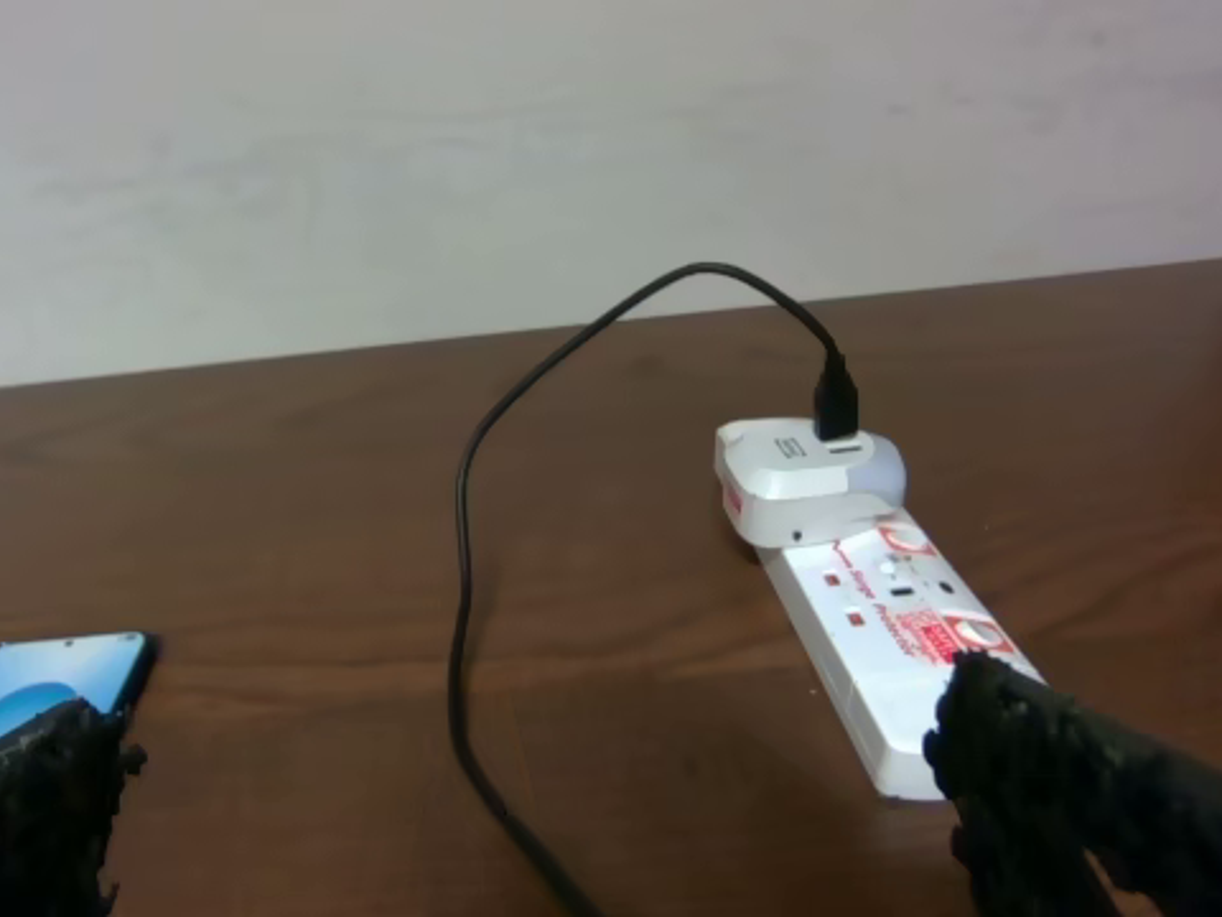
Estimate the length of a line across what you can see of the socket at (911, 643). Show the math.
Real size: about 6.7 cm
Edges: (824, 687), (985, 606)
Apparent size = sqrt((985 - 824)^2 + (687 - 606)^2) = 180 px
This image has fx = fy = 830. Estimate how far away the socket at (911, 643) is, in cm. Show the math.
Distance from the camera = focal length * real size / apparent size = 830 * 6.7 / 180 = 30.9 cm
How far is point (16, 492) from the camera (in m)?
0.488
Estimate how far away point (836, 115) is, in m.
0.540
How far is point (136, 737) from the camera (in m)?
0.318
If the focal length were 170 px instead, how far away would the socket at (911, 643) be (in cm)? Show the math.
Distance from the camera = focal length * real size / apparent size = 170 * 6.7 / 180 = 6.3 cm
